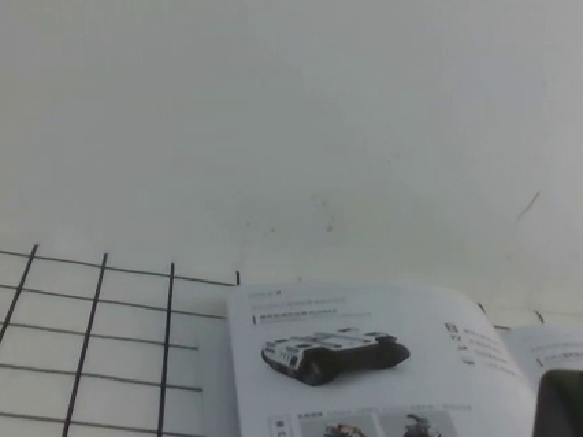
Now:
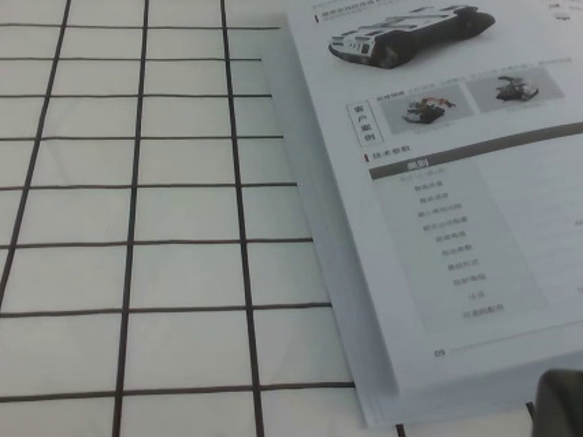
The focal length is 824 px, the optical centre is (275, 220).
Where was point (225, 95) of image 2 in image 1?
[158, 383]
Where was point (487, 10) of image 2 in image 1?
[404, 342]
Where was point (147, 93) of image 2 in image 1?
[85, 372]
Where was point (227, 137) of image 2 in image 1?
[153, 431]
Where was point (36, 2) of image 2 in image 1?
out of view
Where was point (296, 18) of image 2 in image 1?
[235, 316]
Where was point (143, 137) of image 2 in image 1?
[72, 421]
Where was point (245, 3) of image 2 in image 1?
[192, 287]
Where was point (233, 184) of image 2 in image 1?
out of view
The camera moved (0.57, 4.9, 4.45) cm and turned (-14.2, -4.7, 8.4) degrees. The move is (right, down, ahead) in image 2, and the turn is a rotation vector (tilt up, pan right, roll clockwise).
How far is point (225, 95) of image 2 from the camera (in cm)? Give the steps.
Match in image 1: (158, 383)
Lens distortion: small
Corrected for the turn = (158, 383) rotated by (14.2, 4.7, -8.4) degrees = (238, 187)
Shift in y = 187 - 95 = 92 px
Pixels from centre = 187 - 220 = -33 px
Depth = (focal length × move down - pixels from centre × move ahead) / shift = (824 × 4.9 - (-33) × 4.45) / 92 = (4037.6 - (-146.85)) / 92 = 4184.45 / 92 = 45.5 cm
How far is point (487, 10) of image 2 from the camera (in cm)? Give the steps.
Match in image 1: (404, 342)
Lens distortion: small
Corrected for the turn = (404, 342) rotated by (14.2, 4.7, -8.4) degrees = (476, 112)
Shift in y = 112 - 10 = 102 px
Pixels from centre = 112 - 220 = -108 px
Depth = (focal length × move down - pixels from centre × move ahead) / shift = (824 × 4.9 - (-108) × 4.45) / 102 = (4037.6 - (-480.6)) / 102 = 4518.2 / 102 = 44.3 cm
